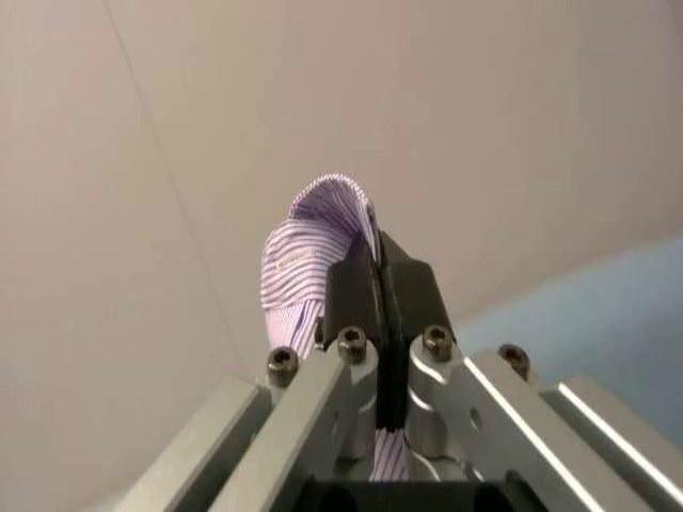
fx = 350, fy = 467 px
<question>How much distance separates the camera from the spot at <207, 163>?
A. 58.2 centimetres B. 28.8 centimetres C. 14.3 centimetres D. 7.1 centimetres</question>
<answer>A. 58.2 centimetres</answer>
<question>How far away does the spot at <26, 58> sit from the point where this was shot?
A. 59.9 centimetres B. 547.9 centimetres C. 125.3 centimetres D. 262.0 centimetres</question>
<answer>A. 59.9 centimetres</answer>
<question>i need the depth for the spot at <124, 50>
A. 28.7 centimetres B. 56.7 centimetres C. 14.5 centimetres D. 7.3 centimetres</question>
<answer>B. 56.7 centimetres</answer>
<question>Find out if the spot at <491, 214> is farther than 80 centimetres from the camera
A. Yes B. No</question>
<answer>B. No</answer>
